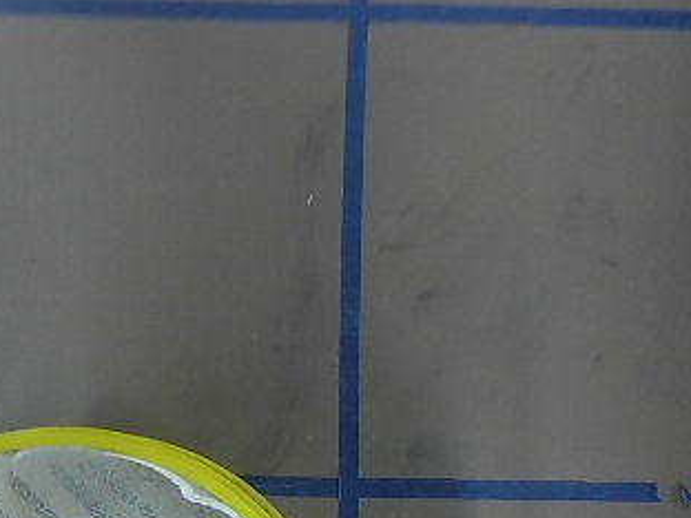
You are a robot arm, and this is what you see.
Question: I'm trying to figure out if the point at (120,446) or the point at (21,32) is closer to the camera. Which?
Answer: point at (120,446)

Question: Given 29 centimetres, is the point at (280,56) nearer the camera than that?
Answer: nope

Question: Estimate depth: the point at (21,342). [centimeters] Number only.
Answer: 50.4

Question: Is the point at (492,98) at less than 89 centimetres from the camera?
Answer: yep

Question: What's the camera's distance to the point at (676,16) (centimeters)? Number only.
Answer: 53.9

